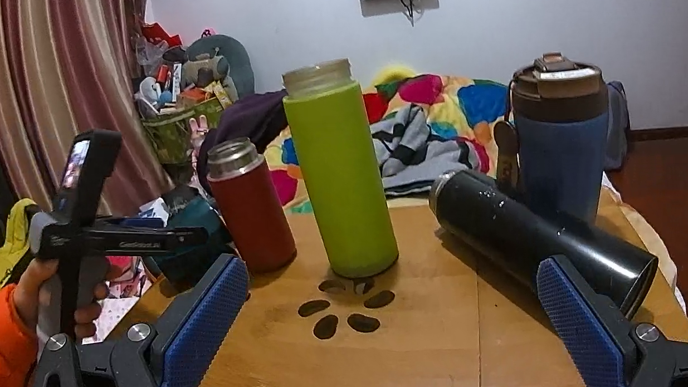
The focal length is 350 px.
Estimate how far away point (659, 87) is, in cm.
163.7
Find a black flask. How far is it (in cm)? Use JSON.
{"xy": [543, 239], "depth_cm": 21.1}
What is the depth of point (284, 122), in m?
1.079
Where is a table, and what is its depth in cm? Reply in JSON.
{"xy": [398, 378], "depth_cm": 19.1}
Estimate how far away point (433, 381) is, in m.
0.184
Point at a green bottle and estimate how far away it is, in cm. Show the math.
Pixel: (342, 172)
Endpoints: (304, 180), (377, 162)
Size in the image = sqrt((377 - 304)^2 + (180 - 162)^2) = 75 px
Actual size ≈ 6.0 cm
Distance = focal length * actual size / size in the image = 350 * 6.0 / 75 = 28.0 cm
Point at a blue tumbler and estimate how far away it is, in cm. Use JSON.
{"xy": [560, 150], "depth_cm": 23.9}
